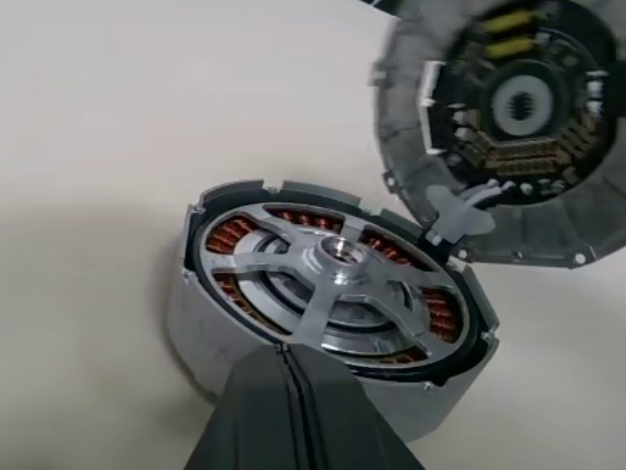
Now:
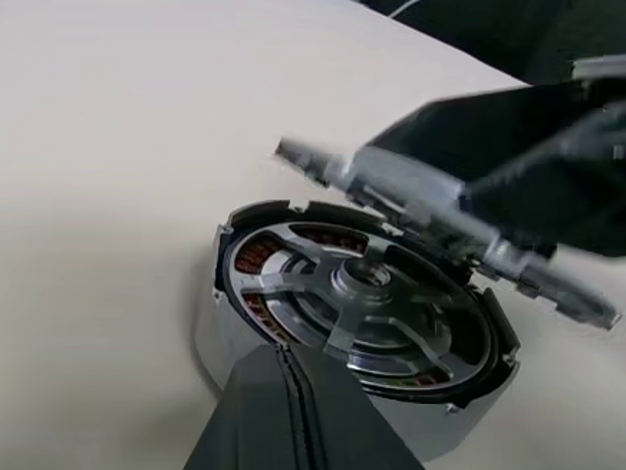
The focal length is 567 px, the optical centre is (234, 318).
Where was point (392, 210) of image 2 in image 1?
moved
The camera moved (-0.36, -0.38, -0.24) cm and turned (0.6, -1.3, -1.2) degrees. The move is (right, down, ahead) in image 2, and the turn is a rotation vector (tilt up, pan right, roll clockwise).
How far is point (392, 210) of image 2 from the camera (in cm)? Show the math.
In image 1: it moved, so can't triangulate
Depth ≈ 12.4 cm
